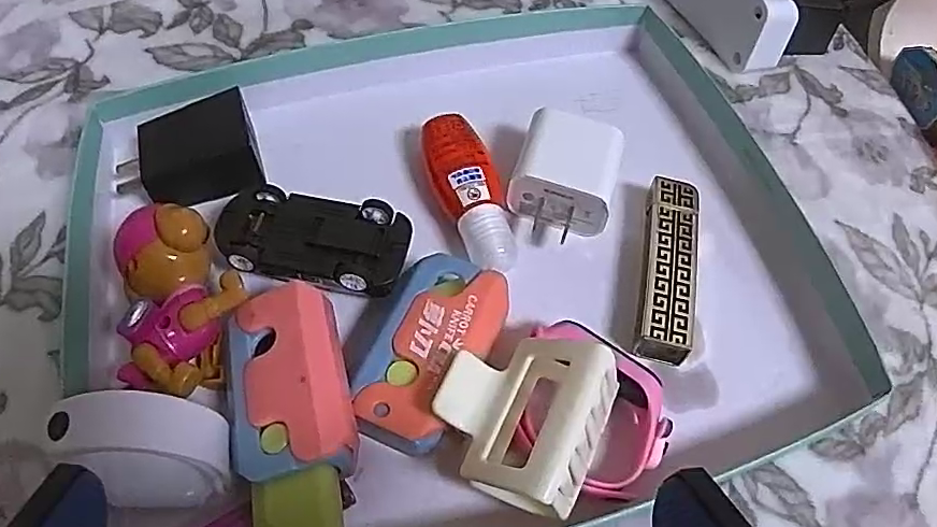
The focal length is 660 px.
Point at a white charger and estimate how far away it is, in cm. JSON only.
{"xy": [567, 175], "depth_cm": 25.0}
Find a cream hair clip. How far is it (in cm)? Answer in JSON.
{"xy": [530, 423], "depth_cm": 19.6}
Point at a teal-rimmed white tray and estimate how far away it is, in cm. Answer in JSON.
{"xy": [796, 257], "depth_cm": 23.9}
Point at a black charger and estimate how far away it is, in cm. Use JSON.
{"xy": [197, 159], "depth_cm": 26.5}
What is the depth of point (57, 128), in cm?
32.3
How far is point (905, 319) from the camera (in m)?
0.235
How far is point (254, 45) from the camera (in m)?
0.349
